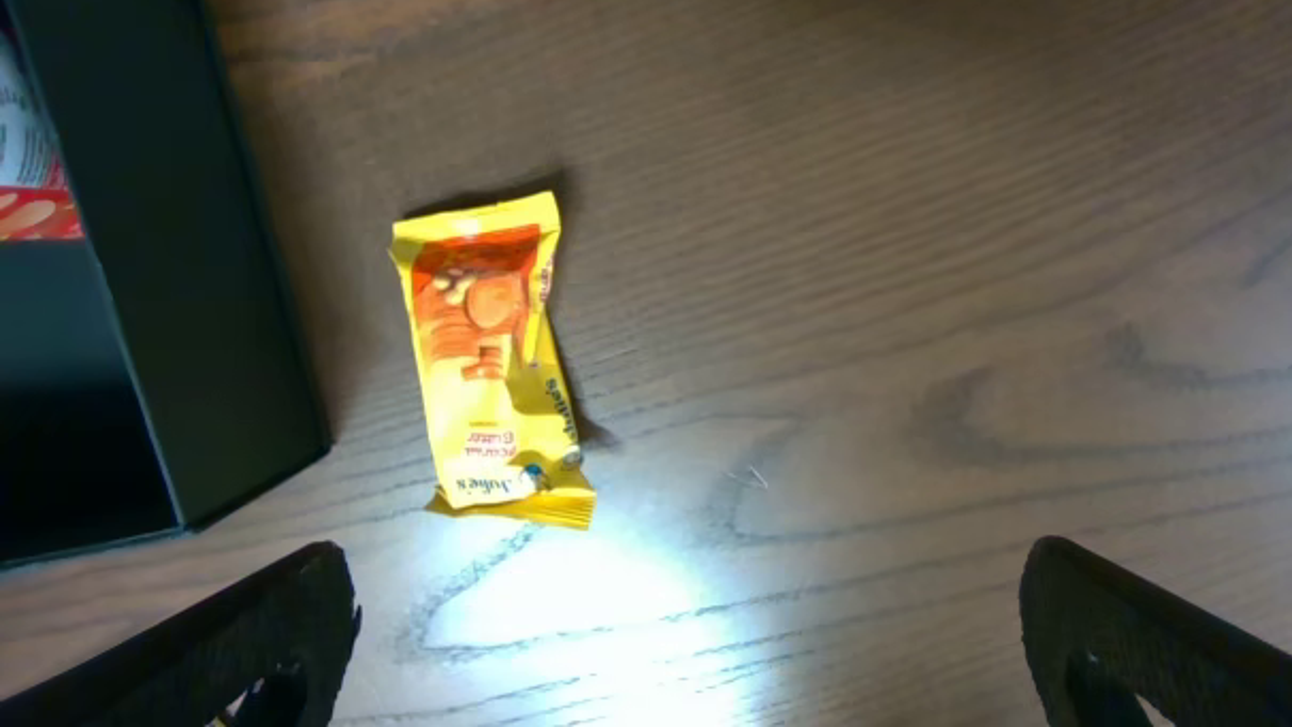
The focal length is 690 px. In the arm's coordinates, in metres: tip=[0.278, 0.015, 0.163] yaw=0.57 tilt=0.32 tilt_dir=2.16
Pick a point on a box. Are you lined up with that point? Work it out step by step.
Box: at (158, 395)
Going straight down, the gripper lands at: (681, 379)
Gap right in the picture ~ -0.148 m
Gap up in the picture ~ 0.006 m, ignoring height (the point only appears below the landing spot because of the viewpoint)
Picture right, in the arm's axes = (cos(yaw), sin(yaw)) = (cos(0.57), sin(0.57)) = (0.842, 0.540)
Picture up, in the arm's axes = (-sin(yaw), cos(yaw)) = (-0.540, 0.842)
Move = gap right * picture right + gap up * picture up = -0.148 * (0.842, 0.540) + 0.006 * (-0.540, 0.842) = (-0.128, -0.075) m
Goal = tip + move = (0.278, 0.015) + (-0.128, -0.075) = (0.150, -0.060) m
Length of the move = sqrt((-0.128)**2 + (-0.075)**2) = 0.148 m
Lined up (within 0.02 m)? 0.148 >= 0.02, so no
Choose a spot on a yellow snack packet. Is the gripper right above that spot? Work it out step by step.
Yellow snack packet: at (472, 254)
Going straight down, the gripper lands at: (681, 379)
Gap right in the picture ~ -0.074 m
Gap up in the picture ~ 0.047 m
Picture right, in the arm's axes = (cos(yaw), sin(yaw)) = (cos(0.57), sin(0.57)) = (0.842, 0.540)
Picture up, in the arm's axes = (-sin(yaw), cos(yaw)) = (-0.540, 0.842)
Move = gap right * picture right + gap up * picture up = -0.074 * (0.842, 0.540) + 0.047 * (-0.540, 0.842) = (-0.088, 0.000) m
Goal = tip + move = (0.278, 0.015) + (-0.088, 0.000) = (0.190, 0.015) m
Length of the move = sqrt((-0.088)**2 + 0.000**2) = 0.088 m
Lined up (within 0.02 m)? 0.088 >= 0.02, so no
